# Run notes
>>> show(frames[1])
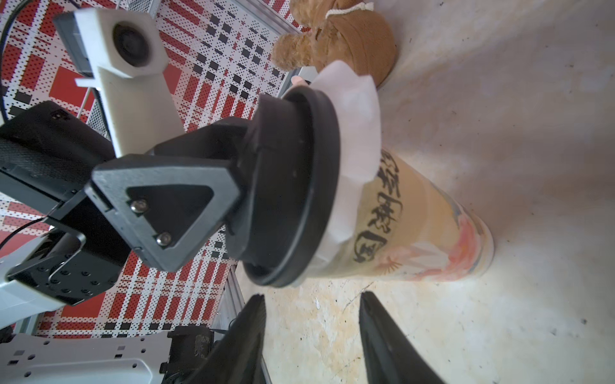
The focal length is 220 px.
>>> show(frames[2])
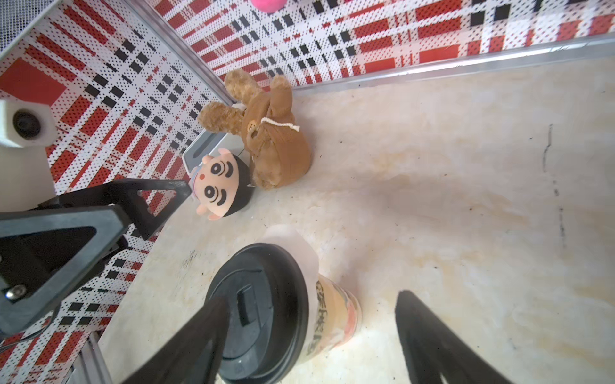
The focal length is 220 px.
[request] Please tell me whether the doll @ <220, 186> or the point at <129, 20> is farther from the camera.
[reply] The point at <129, 20>
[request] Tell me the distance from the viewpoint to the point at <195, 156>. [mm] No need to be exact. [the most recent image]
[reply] 578 mm
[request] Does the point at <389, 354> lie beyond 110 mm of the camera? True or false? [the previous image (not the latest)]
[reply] False
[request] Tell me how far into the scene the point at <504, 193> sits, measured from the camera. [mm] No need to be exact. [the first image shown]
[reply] 171 mm
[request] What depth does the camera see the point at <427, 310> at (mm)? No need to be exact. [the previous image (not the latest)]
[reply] 193 mm
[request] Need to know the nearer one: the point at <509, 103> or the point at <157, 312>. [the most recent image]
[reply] The point at <509, 103>
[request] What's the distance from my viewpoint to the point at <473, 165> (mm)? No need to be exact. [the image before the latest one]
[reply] 196 mm
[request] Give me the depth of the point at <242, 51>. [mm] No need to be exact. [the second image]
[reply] 593 mm
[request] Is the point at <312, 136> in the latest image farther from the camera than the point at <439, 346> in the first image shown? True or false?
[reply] True
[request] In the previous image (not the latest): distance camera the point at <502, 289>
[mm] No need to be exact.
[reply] 156 mm
